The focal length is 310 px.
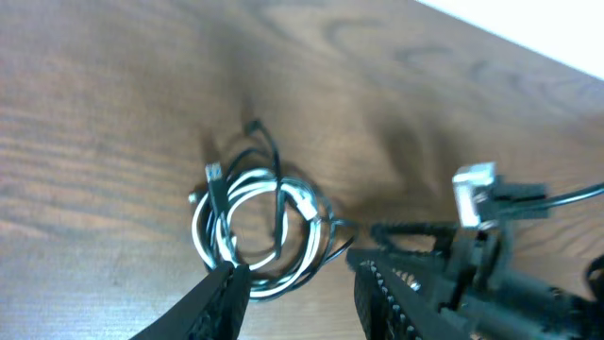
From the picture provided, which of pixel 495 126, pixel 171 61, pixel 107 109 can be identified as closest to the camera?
pixel 107 109

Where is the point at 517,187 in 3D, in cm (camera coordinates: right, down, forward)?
(13.9, 1.1, 19.8)

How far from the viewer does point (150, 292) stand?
0.244 m

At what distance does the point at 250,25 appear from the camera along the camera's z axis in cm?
32.2

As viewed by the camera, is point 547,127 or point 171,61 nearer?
point 171,61

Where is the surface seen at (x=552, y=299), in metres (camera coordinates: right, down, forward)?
(0.165, 0.086, 0.202)

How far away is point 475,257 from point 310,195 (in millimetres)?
143

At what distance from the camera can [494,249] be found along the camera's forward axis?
0.211 metres

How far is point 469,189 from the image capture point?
20.6cm

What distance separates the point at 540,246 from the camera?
439 millimetres

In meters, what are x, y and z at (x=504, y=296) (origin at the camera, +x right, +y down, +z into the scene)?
(0.136, 0.085, 0.206)

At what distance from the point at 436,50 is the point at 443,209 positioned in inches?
8.80

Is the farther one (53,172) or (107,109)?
(107,109)

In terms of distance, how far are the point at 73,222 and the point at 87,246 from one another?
0.021 meters

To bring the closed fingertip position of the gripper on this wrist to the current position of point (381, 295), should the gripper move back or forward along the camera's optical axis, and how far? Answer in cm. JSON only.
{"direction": "back", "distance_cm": 1.7}

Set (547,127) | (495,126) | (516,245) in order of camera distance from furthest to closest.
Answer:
(547,127) → (495,126) → (516,245)

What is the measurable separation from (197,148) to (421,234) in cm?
22.0

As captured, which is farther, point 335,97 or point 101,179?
point 335,97

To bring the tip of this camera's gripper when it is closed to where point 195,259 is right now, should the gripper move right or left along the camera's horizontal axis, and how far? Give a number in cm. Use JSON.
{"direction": "left", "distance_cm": 9.2}

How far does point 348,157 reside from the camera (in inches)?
13.38

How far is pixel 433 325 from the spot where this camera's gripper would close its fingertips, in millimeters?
45

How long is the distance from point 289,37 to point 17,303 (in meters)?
0.327

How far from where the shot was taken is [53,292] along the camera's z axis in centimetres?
22.0

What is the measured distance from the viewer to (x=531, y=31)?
49.4cm

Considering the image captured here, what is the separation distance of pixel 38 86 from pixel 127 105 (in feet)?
0.208

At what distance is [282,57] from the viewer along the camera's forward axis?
1.085 feet

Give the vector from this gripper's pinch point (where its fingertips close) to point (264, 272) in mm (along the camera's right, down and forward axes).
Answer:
(-35, 60, 186)
